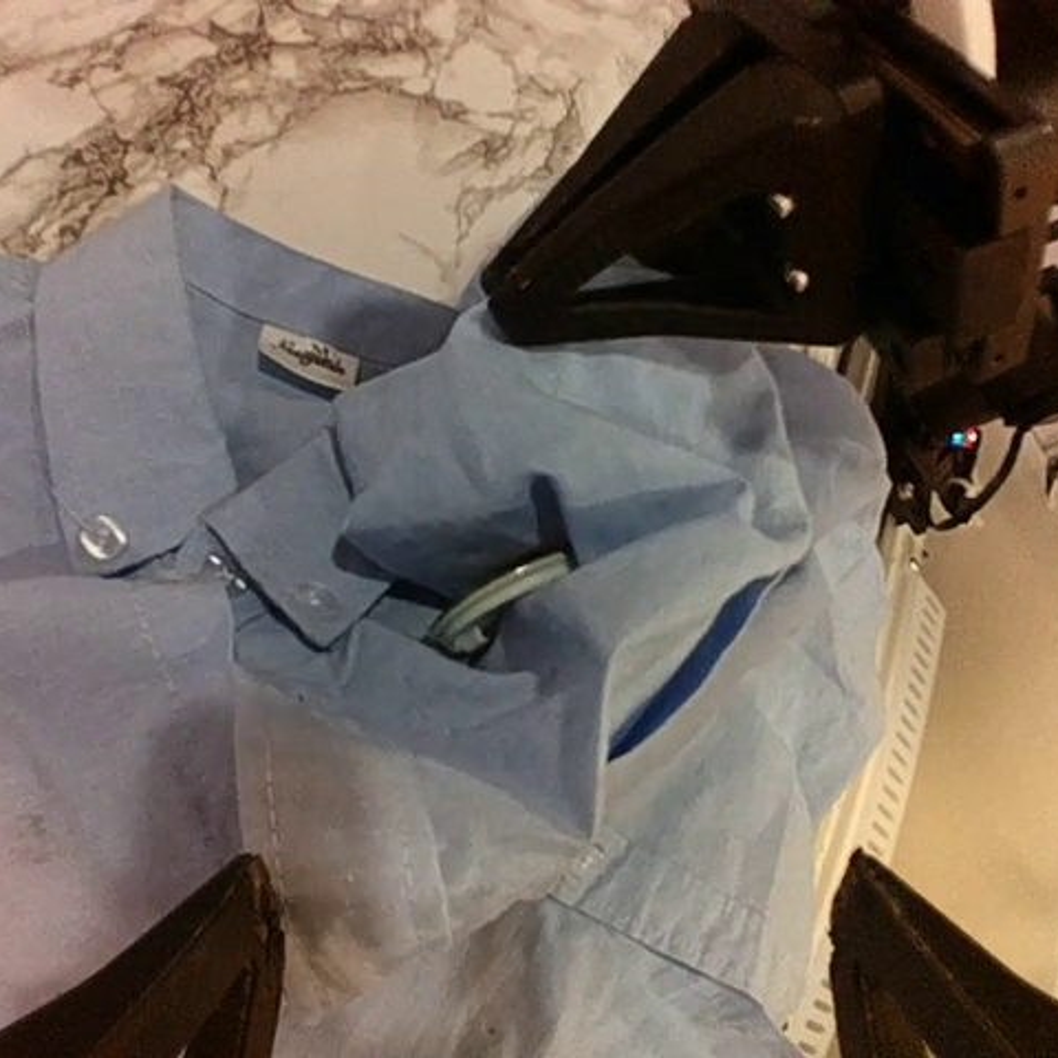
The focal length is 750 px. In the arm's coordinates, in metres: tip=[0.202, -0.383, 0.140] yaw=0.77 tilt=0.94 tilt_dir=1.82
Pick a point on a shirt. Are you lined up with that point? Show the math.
Shirt: at (164, 545)
Spot straight below the gripper: (510, 897)
Gap right in the image ~ -0.047 m
Gap up in the image ~ 0.069 m
Image right, in the arm's axes = (cos(yaw), sin(yaw)) = (cos(0.77), sin(0.77)) = (0.718, 0.696)
Image up, in the arm's axes = (-sin(yaw), cos(yaw)) = (-0.696, 0.718)
Move = gap right * image right + gap up * image up = -0.047 * (0.718, 0.696) + 0.069 * (-0.696, 0.718) = (-0.082, 0.017) m
New position = tip + move = (0.202, -0.383) + (-0.082, 0.017) = (0.120, -0.366) m
Distance to move = sqrt((-0.082)**2 + 0.017**2) = 0.084 m
Lined up (within 0.02 m)? 0.084 >= 0.02, so no
